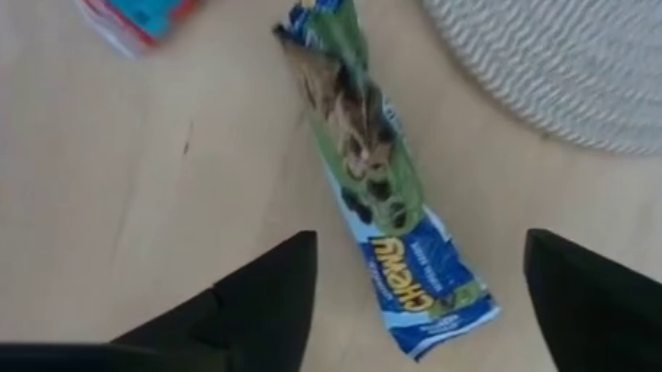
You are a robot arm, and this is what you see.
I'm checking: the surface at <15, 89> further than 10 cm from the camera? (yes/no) Yes
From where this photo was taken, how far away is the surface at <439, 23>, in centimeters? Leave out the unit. 17.0
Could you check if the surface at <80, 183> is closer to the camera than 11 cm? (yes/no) No
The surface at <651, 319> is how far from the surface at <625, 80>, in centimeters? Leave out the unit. 14.6
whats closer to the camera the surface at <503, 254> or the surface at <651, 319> surface at <651, 319>
